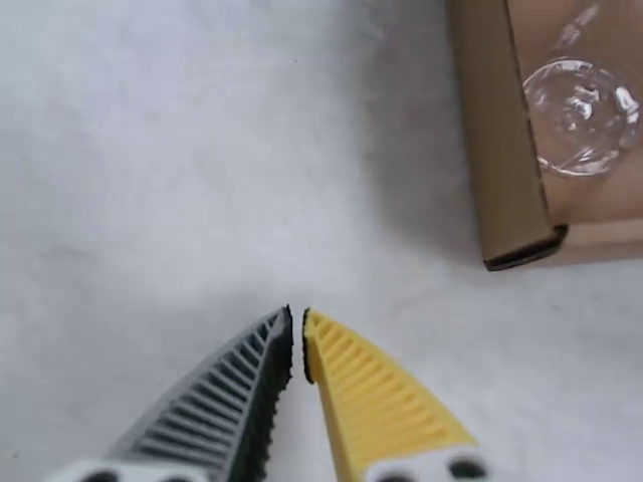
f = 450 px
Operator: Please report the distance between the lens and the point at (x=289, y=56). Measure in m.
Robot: 0.168 meters
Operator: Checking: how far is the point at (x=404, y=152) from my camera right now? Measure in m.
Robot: 0.155 meters
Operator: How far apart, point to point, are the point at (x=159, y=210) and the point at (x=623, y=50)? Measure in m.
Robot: 0.171 meters
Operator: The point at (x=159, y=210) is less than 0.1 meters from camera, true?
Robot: no
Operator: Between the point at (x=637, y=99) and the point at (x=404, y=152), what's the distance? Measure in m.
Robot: 0.083 meters
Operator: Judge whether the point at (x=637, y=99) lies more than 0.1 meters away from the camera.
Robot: yes
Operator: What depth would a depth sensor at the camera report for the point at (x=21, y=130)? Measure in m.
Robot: 0.164 meters
